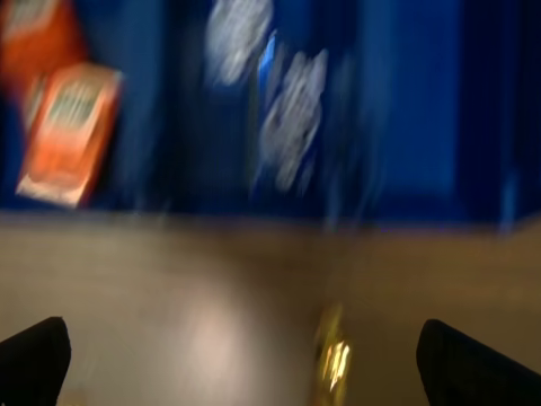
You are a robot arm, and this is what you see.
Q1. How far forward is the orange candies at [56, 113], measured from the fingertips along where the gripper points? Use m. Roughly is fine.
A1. 0.12m ahead.

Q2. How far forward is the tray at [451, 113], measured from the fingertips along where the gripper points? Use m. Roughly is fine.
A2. 0.17m ahead.

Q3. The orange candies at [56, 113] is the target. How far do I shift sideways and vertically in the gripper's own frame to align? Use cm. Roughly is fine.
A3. Go 10cm left and 3cm up.

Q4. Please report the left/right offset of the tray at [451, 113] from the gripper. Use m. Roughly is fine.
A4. Close to 0.13m right.

